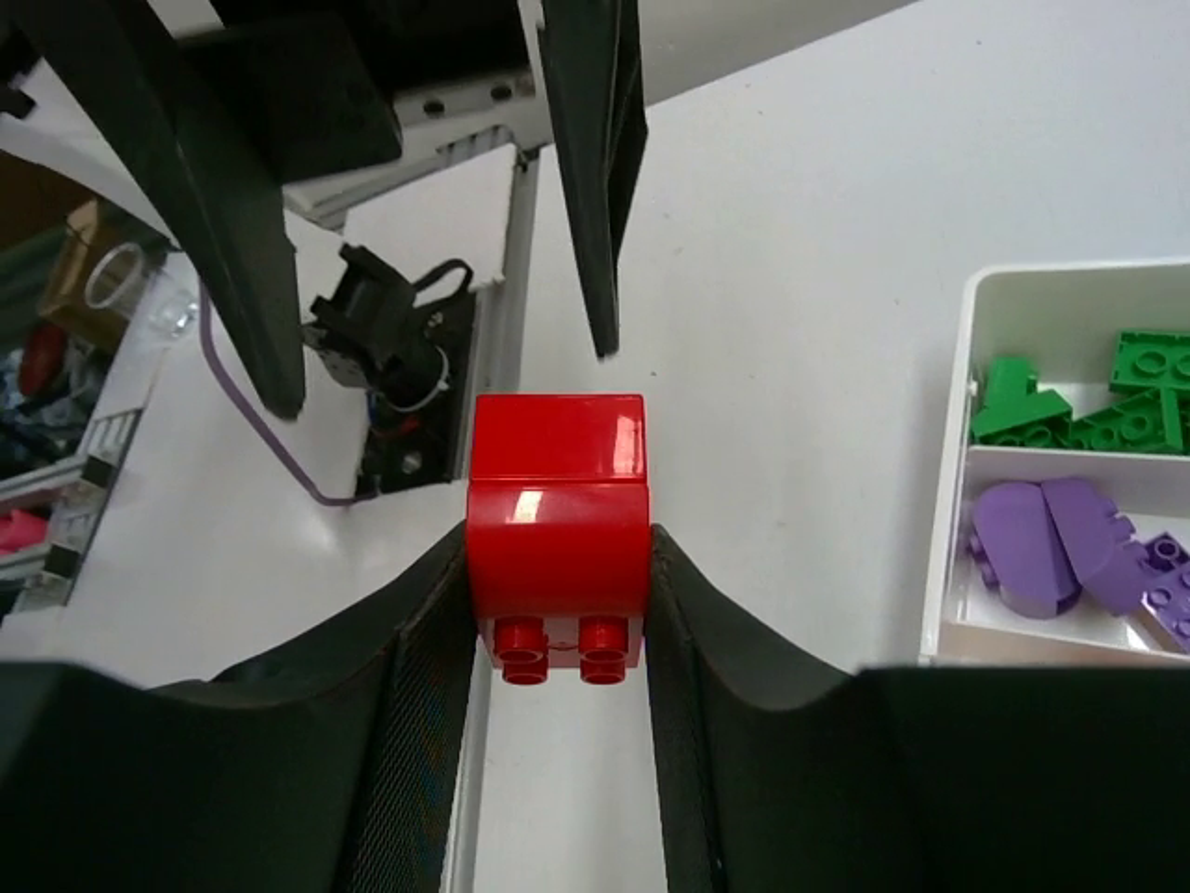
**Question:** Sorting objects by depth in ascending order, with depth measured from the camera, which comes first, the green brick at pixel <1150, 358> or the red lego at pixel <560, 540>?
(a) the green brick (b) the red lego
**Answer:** (b)

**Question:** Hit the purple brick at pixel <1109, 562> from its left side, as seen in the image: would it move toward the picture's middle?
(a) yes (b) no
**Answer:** (b)

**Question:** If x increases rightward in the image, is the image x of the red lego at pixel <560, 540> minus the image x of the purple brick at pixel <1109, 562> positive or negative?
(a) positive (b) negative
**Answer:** (b)

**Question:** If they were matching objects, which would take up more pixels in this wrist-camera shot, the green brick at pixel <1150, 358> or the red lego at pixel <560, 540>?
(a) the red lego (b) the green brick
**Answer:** (a)

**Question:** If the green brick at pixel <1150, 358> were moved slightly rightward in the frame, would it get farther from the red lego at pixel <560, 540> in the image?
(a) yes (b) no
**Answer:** (a)

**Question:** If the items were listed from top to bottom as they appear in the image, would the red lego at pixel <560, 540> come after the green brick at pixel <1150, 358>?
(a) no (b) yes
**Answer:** (b)

